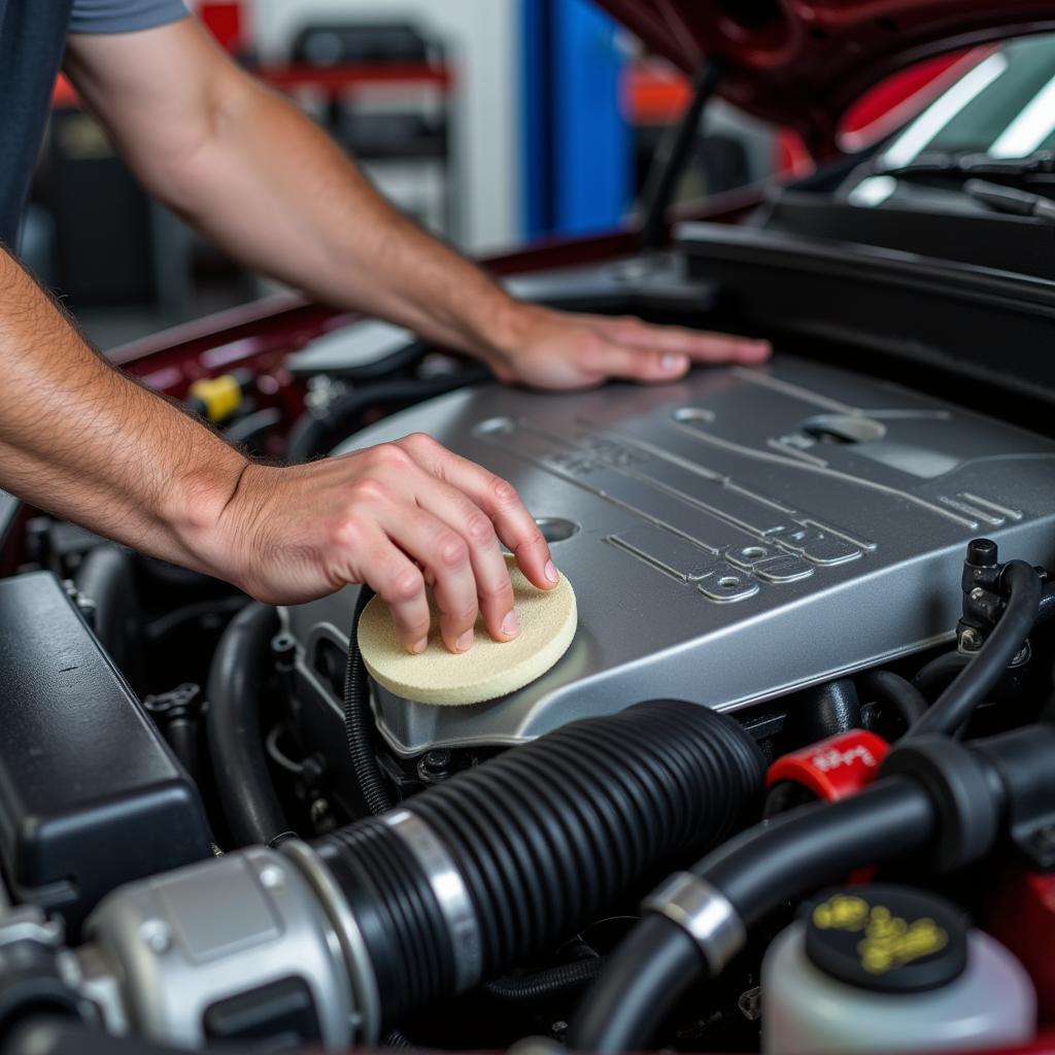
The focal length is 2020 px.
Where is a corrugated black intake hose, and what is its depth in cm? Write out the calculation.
Location: (539, 843)
Edges: (362, 931), (751, 739)
Span in the image = √((751 − 362)² + (931 − 739)²) = 434 px
Physical span ≈ 20.3 cm
Distance = focal length × physical span ÷ span in the image = 2020 × 20.3 ÷ 434 = 94.5 cm
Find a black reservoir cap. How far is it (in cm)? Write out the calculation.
Location: (887, 939)
Edges: (807, 928), (965, 950)
Span in the image = √((965 − 807)² + (950 − 928)²) = 160 px
Physical span ≈ 6.6 cm
Distance = focal length × physical span ÷ span in the image = 2020 × 6.6 ÷ 160 = 83.3 cm
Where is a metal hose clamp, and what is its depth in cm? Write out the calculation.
Location: (443, 891)
Edges: (407, 809), (479, 978)
Span in the image = √((479 − 407)² + (978 − 809)²) = 184 px
Physical span ≈ 8.4 cm
Distance = focal length × physical span ÷ span in the image = 2020 × 8.4 ÷ 184 = 92.2 cm
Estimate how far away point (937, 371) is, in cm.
130.9
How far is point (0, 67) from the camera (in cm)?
137.4
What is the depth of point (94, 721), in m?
0.99
